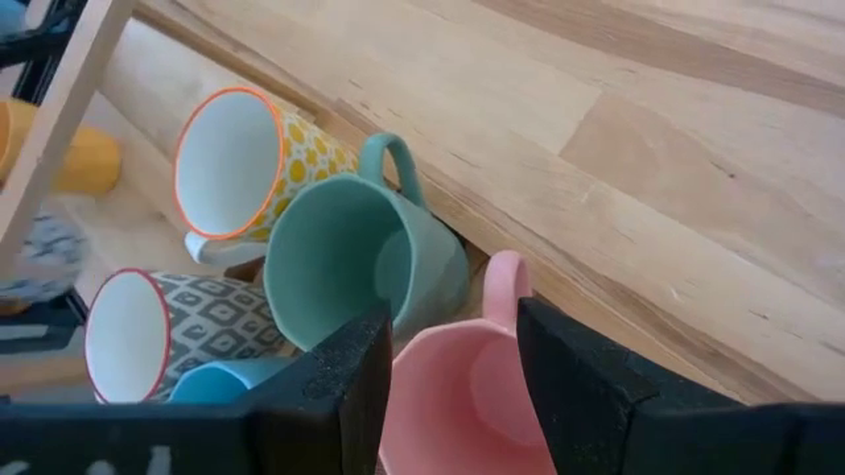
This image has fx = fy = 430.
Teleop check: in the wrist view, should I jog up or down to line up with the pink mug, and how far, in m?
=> 0.128 m down
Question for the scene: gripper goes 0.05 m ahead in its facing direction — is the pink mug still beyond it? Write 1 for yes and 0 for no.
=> 1
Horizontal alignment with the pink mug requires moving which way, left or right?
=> Right
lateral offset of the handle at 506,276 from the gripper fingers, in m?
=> 0.027 m right
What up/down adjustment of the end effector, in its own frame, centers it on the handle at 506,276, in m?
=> 0.024 m down
